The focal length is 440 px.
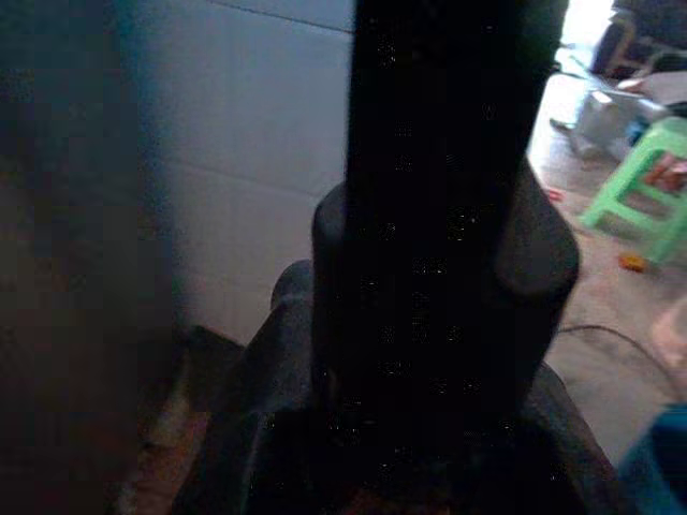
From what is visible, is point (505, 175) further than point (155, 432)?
No

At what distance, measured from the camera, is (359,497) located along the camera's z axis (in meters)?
0.067

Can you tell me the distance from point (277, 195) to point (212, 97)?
17.2cm

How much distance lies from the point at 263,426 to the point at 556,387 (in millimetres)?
43

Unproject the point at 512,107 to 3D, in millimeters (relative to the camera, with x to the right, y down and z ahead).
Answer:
(19, -17, 50)

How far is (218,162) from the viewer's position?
688 mm

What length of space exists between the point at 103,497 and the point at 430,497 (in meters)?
0.866

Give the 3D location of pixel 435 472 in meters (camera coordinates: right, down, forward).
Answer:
(0.013, 0.031, 0.064)

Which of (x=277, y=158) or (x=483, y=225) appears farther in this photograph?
(x=277, y=158)

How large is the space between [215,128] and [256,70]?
4.59 inches

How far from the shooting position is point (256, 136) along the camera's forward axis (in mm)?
644

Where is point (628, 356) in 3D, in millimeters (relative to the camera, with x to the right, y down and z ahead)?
(801, 273, 1226)

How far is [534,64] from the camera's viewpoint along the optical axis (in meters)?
0.048

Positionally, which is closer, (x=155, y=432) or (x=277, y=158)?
(x=277, y=158)

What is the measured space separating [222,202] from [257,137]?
14.4cm

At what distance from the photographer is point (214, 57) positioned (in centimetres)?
58.4

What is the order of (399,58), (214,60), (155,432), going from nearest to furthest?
(399,58) < (214,60) < (155,432)

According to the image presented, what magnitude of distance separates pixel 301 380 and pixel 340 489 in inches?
0.73

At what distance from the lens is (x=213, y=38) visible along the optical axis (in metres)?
0.568

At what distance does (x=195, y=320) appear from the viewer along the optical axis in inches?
37.70

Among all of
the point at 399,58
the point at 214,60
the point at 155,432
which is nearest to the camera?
the point at 399,58

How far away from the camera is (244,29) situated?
0.553m

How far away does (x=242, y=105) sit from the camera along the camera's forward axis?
24.32 inches
